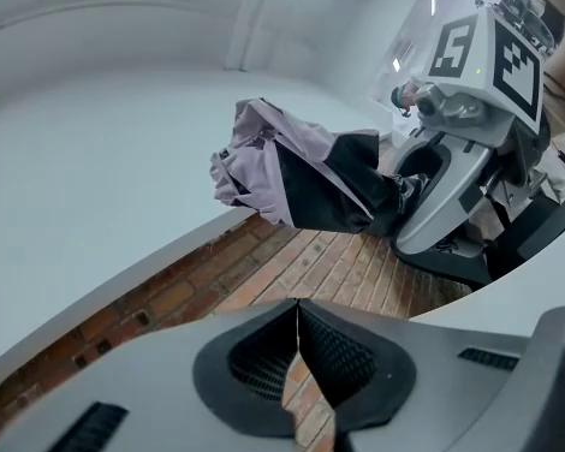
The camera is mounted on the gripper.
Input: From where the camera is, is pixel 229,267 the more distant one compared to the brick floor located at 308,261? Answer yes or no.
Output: No
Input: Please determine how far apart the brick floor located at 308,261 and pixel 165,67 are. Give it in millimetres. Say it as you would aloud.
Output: One thousand four hundred ninety-eight millimetres
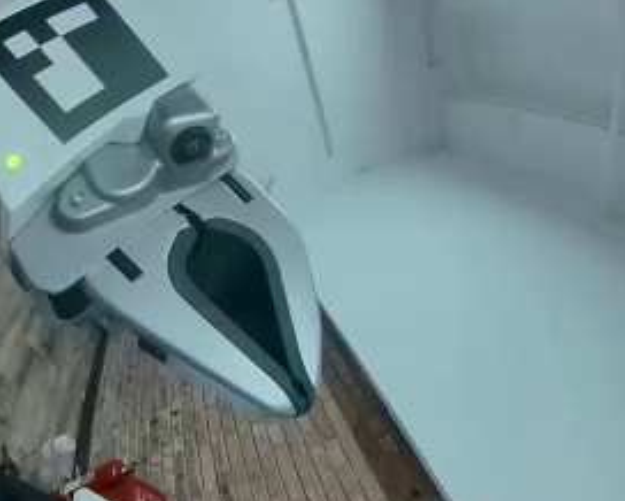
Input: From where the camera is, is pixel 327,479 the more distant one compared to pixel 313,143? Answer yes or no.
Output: No
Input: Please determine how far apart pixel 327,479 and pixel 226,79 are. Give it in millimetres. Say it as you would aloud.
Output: Two thousand two hundred twenty-six millimetres
